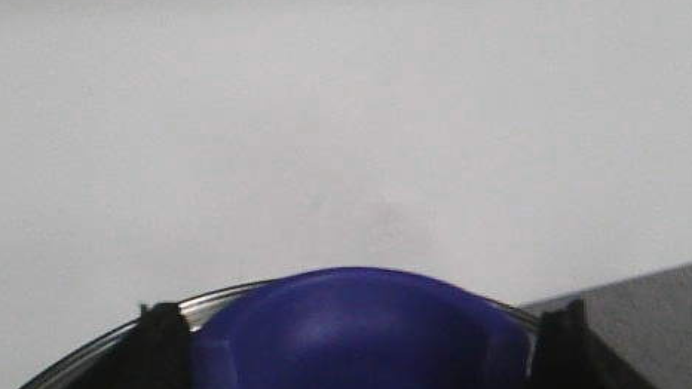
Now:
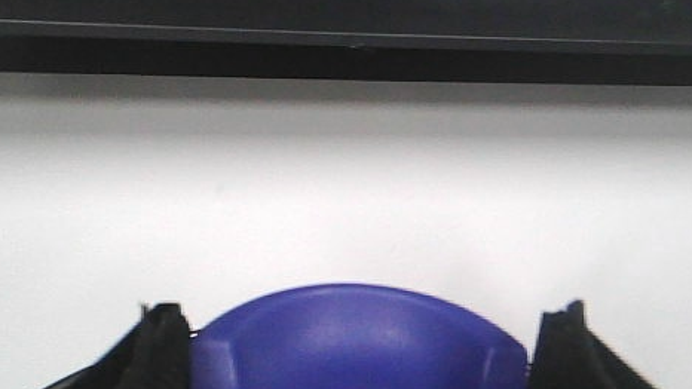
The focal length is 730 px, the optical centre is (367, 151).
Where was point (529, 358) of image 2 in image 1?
on the gripper
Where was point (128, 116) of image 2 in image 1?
out of view
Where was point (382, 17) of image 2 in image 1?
out of view
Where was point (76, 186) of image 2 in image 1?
out of view
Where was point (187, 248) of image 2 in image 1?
out of view
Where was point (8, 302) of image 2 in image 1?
out of view
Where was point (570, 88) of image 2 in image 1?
out of view
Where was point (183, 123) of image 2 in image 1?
out of view
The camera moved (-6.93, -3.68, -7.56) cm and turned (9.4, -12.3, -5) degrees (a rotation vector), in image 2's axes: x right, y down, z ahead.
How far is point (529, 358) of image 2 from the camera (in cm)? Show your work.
In image 1: it moves with the camera, so can't triangulate
Estimated depth ≈ 12.0 cm
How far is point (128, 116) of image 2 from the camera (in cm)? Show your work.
In image 1: out of view, so can't triangulate
Estimated depth ≈ 39.0 cm
